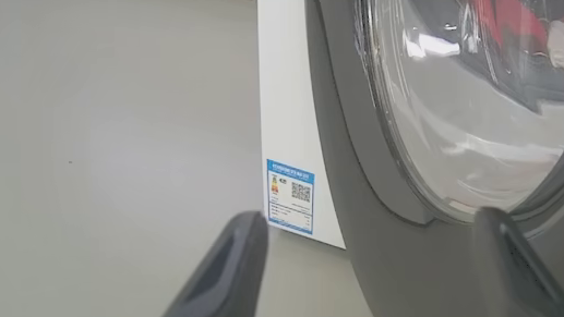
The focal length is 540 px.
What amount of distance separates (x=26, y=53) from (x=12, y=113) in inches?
8.37

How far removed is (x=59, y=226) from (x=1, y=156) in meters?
0.20

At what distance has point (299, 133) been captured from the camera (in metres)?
0.62

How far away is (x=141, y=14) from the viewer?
126.8cm

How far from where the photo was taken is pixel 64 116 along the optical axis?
0.97m

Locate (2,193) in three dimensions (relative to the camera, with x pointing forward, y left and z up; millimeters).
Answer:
(823, 394, -49)

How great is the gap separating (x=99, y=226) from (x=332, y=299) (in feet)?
1.12

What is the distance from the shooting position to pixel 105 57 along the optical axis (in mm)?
1119

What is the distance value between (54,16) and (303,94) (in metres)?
0.89

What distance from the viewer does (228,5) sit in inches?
51.60

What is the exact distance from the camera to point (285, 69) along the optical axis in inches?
22.58

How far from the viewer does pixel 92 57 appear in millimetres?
1119

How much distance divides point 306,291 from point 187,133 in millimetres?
383

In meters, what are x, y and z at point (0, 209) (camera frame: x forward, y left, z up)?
(0.798, 0.385, -0.071)

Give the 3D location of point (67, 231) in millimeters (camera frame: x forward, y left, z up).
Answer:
(770, 286, -99)

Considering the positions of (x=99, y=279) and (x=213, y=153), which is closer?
(x=99, y=279)

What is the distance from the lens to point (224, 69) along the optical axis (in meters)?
1.08

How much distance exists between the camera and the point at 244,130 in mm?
925

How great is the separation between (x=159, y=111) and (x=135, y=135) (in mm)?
72
